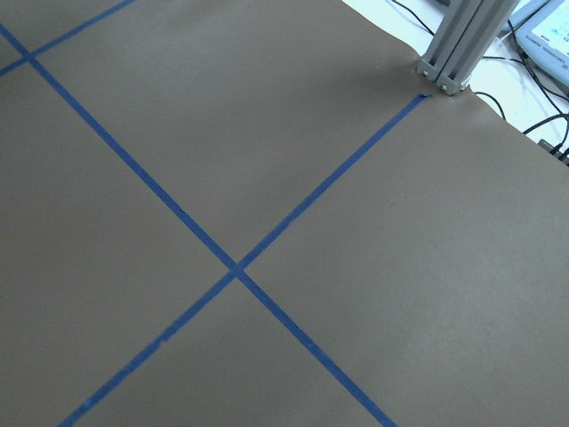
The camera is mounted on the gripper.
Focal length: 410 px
Compute the depth of the spot at x=528, y=74 in camera coordinates. [cm] Just the number.

72.9

Compute the depth of the spot at x=383, y=32 in camera coordinates. [cm] Just the number.

60.3

Compute the depth of the spot at x=341, y=317 in camera coordinates. [cm] Just the number.

43.0

Compute the depth of the spot at x=335, y=313 in camera coordinates. [cm] Just the number.

43.1

Compute the depth of the spot at x=386, y=327 in camera coordinates. [cm] Just the number.

42.9

